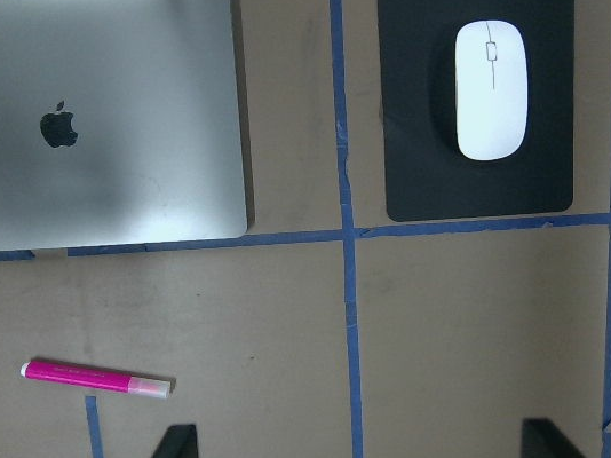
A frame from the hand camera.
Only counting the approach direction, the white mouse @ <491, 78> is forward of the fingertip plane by 284 mm.
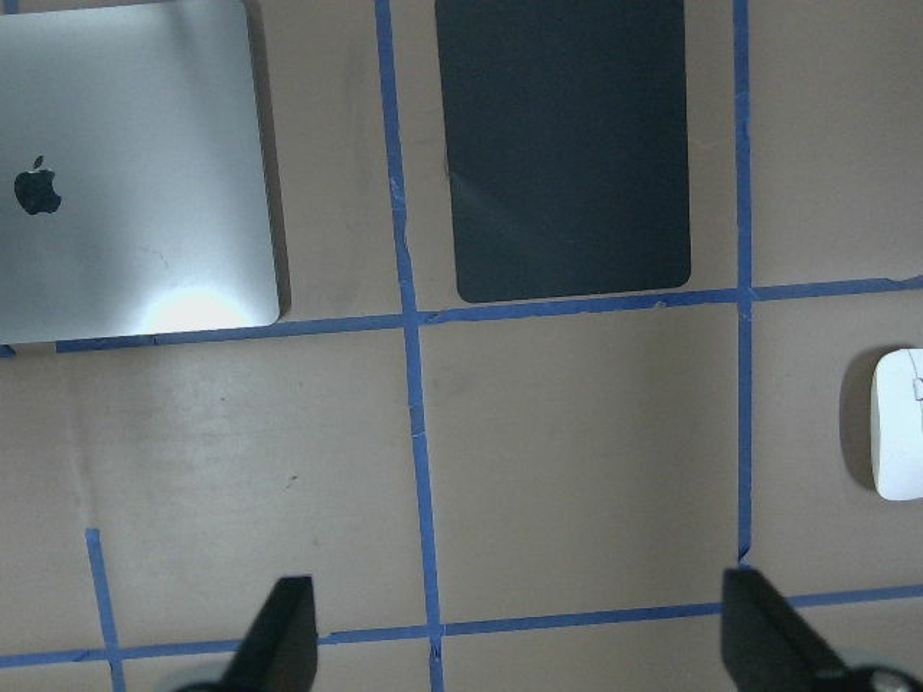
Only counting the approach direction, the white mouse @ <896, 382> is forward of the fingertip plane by 309 mm.
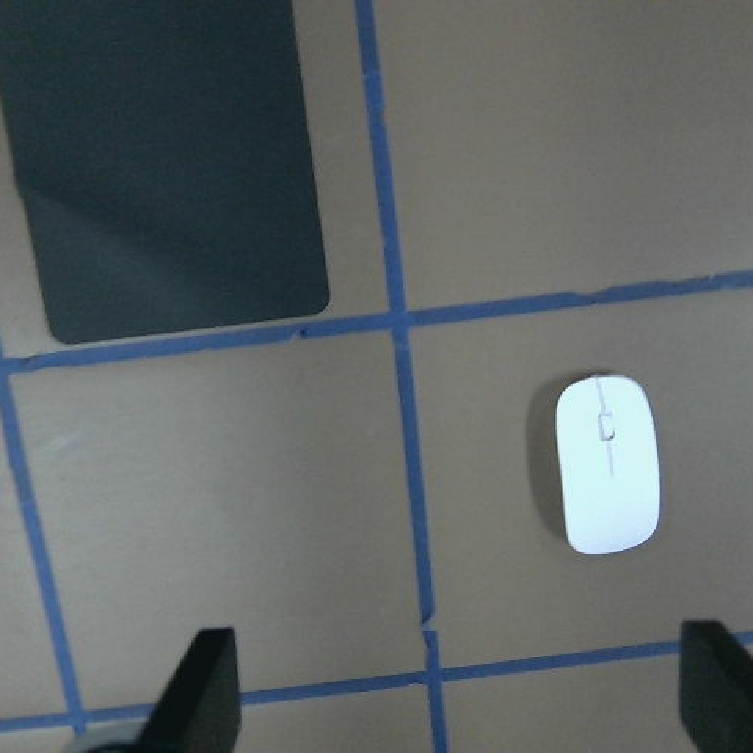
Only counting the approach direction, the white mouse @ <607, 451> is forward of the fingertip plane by 267 mm.
